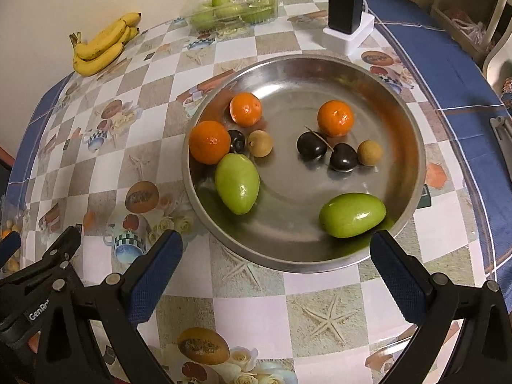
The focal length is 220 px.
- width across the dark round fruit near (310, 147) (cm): 2.5
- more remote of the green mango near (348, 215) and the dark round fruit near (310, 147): dark round fruit
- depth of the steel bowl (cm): 19.1
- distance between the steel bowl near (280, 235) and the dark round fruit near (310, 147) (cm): 8.5
